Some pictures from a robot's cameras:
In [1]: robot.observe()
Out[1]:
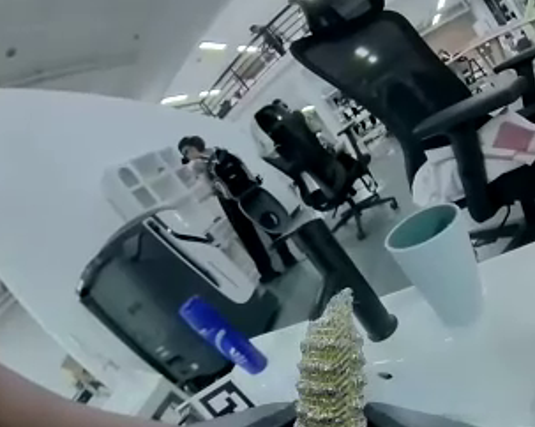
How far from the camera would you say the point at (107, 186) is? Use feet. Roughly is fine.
9

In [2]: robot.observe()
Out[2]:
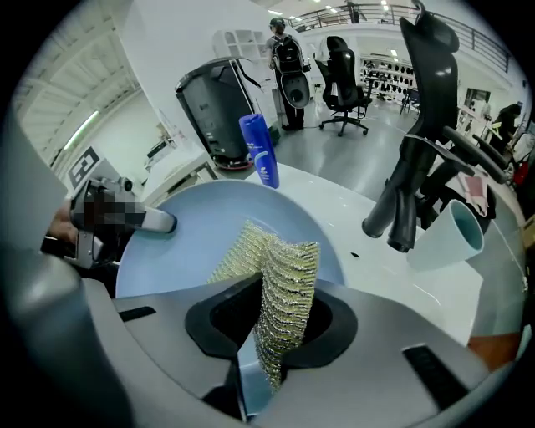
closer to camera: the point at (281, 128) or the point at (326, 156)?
point at (326, 156)

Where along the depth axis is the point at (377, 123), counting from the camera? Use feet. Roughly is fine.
5

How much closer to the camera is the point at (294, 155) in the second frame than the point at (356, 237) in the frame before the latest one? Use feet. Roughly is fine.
2

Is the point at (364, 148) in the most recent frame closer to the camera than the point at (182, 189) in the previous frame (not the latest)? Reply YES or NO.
YES.

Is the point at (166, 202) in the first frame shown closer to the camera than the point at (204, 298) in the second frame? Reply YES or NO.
NO.

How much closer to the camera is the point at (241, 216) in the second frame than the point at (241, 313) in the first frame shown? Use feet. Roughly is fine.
5

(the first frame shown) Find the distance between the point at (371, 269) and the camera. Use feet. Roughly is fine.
5

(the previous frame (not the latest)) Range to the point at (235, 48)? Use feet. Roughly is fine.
18

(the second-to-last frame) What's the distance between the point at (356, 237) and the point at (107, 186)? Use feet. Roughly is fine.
8

